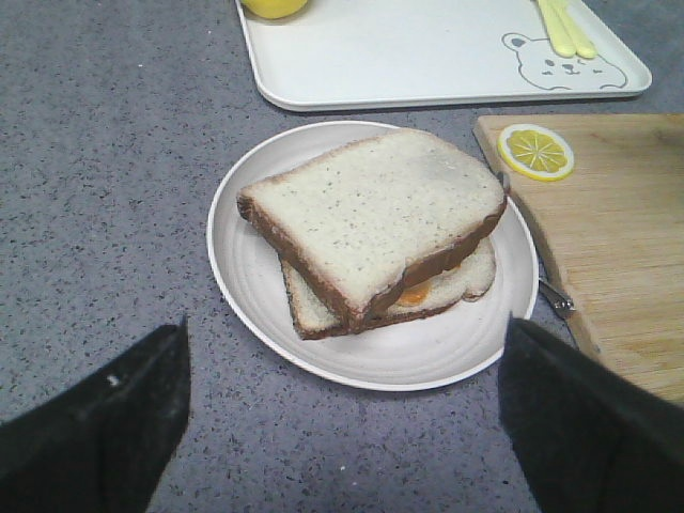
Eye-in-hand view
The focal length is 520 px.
Operator: Tell me the distance from the camera to the spot at [34, 267].
Robot: 0.295 m
Operator: What's the range from the camera to the spot at [528, 442]?
Robot: 0.093 m
Operator: If I drew a straight line from the spot at [74, 61] to the spot at [521, 233], how long would it be?
Robot: 0.356 m
Operator: Checking: how far is the spot at [521, 233] from my camera right now?
Robot: 0.336 m
Operator: Kindly provide the distance between the spot at [488, 67] and the spot at [528, 442].
Robot: 0.462 m
